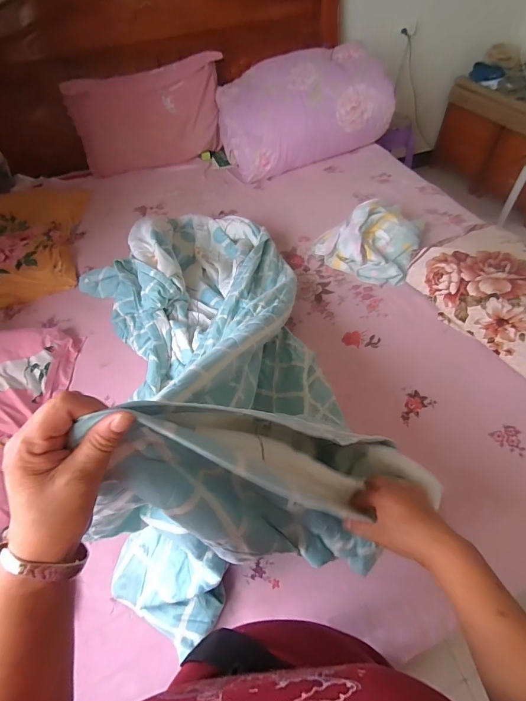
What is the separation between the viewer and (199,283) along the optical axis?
1082 millimetres

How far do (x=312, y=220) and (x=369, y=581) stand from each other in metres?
1.134

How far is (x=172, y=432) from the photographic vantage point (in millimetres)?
267

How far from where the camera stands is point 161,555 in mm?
585

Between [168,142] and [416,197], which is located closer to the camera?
[416,197]

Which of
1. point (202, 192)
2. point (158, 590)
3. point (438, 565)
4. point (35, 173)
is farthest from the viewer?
point (35, 173)

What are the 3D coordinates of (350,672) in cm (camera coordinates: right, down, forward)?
(5.7, 21.1, 22.9)

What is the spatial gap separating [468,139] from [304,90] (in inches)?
50.30

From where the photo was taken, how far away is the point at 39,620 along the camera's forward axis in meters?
0.229

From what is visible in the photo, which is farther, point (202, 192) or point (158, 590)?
point (202, 192)

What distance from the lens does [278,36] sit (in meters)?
1.821

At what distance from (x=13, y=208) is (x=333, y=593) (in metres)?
1.595

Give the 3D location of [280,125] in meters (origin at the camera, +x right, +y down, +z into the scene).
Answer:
(0.068, -0.881, 1.367)

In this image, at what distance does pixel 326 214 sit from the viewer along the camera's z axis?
1.325 m

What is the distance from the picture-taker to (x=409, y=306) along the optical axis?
1.012 m

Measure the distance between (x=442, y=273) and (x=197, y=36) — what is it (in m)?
1.482

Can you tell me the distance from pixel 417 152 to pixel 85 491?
2650 millimetres

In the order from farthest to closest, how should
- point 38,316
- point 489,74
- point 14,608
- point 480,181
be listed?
1. point 480,181
2. point 489,74
3. point 38,316
4. point 14,608

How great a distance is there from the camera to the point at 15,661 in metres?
0.220

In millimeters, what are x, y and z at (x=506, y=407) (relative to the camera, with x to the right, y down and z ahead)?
(562, 131, 804)

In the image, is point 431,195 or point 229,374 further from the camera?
point 431,195

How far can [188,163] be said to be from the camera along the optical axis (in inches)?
63.30

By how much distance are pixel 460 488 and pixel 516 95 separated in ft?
6.710
